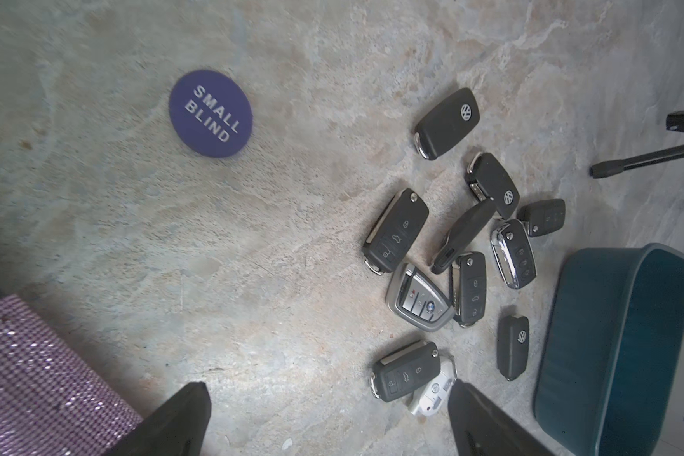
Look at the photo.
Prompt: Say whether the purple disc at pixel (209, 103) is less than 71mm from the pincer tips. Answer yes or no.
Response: no

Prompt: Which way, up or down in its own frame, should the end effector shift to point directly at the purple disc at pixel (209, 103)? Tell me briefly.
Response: It's up in the gripper's frame.

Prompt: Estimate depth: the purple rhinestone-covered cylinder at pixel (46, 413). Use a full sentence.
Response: The purple rhinestone-covered cylinder at pixel (46, 413) has a depth from the camera of 115mm.

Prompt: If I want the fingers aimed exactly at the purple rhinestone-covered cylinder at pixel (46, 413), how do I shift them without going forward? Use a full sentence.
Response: The sideways and vertical offset from the gripper's axis to the purple rhinestone-covered cylinder at pixel (46, 413) is 126mm to the left and 26mm down.

